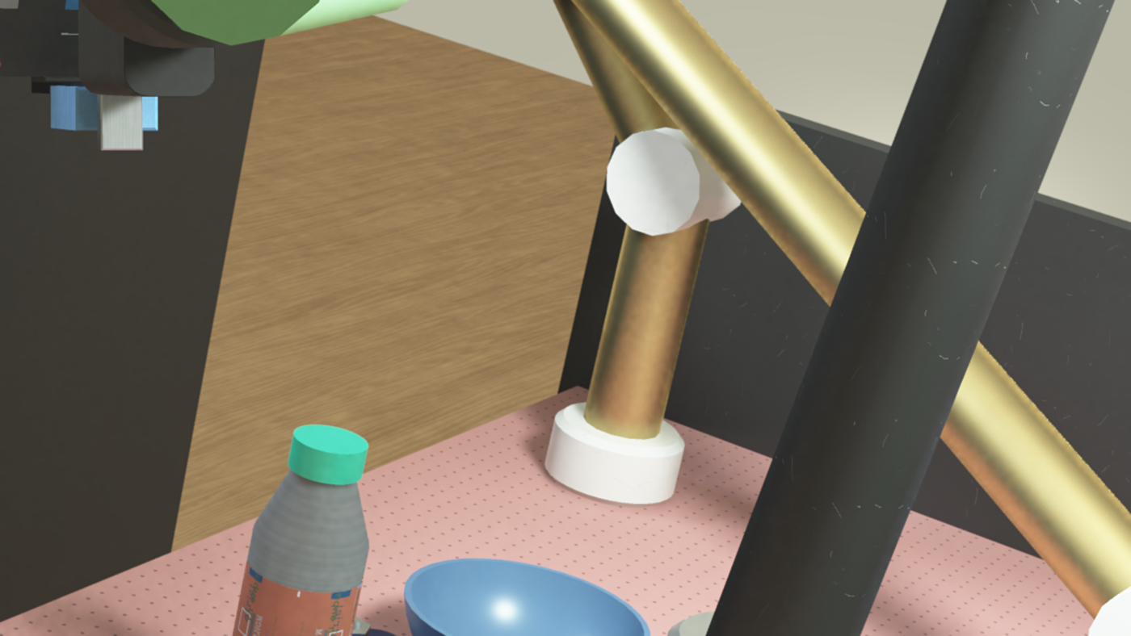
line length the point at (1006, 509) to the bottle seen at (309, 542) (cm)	33.5
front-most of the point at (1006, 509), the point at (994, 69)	point at (994, 69)
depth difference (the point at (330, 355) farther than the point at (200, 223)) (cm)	216.6
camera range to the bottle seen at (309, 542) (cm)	109.0
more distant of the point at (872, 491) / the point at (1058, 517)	point at (1058, 517)
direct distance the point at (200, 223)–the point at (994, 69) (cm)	101.5
